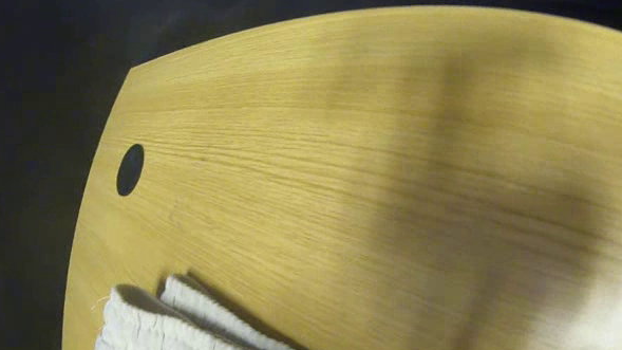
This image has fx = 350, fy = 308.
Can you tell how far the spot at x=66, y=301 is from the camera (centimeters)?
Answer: approximately 37.4 centimeters
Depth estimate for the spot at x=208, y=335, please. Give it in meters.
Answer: approximately 0.137 meters
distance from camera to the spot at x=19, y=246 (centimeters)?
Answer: approximately 33.8 centimeters
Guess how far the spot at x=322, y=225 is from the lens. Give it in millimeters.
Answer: approximately 164 millimeters
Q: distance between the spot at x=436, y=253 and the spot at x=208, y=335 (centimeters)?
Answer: approximately 11.3 centimeters
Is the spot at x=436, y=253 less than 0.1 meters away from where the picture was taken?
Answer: no
